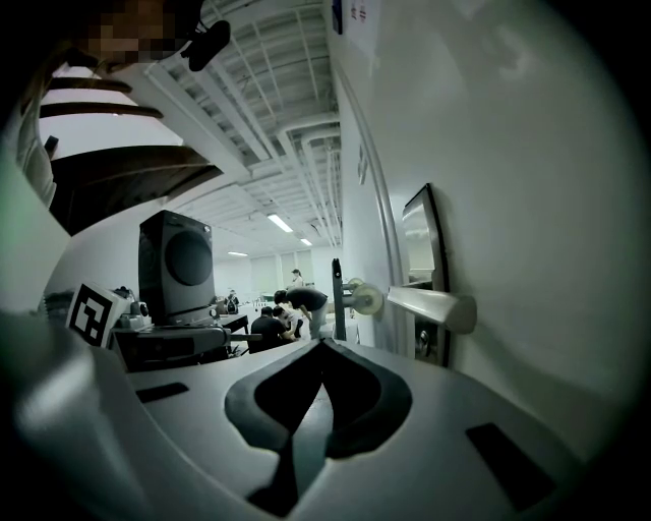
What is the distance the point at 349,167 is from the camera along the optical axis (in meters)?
0.962

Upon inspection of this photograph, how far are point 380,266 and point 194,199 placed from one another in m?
2.587

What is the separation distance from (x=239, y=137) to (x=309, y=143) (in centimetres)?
78.6

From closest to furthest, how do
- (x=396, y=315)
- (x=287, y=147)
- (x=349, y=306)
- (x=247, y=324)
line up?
(x=396, y=315) < (x=349, y=306) < (x=287, y=147) < (x=247, y=324)

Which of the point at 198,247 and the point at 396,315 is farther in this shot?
the point at 198,247

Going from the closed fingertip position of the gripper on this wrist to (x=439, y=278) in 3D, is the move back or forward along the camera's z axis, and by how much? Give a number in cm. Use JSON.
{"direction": "forward", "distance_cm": 4.1}

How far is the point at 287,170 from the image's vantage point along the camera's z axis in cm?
165.4

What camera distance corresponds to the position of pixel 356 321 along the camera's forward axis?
241.5 cm

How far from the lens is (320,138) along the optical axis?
123.2cm

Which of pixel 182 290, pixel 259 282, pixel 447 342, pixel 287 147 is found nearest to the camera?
pixel 447 342

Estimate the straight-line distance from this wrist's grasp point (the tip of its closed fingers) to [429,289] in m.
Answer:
0.144

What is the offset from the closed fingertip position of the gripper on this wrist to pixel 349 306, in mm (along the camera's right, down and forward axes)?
(105, 109, 449)

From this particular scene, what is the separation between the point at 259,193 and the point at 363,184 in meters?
2.327

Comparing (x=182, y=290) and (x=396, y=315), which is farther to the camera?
(x=182, y=290)

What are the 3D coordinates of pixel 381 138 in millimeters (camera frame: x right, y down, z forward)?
(115, -243, 240)

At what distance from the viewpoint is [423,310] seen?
3.44 inches

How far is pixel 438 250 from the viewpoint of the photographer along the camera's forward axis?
0.147m

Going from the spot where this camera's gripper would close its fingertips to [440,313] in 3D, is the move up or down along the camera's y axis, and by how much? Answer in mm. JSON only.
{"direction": "up", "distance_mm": 25}

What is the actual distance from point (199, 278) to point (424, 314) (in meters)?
1.592

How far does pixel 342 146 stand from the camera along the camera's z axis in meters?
1.123

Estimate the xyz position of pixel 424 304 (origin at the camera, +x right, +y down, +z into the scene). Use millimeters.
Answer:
(69, 28, 91)

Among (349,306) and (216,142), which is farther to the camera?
(216,142)

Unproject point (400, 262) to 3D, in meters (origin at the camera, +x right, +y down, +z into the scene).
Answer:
(0.165, -0.003, 0.308)

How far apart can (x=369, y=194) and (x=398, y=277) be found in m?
0.376

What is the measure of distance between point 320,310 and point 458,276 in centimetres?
221.2

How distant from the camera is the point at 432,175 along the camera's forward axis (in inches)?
5.42

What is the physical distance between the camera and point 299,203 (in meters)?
2.948
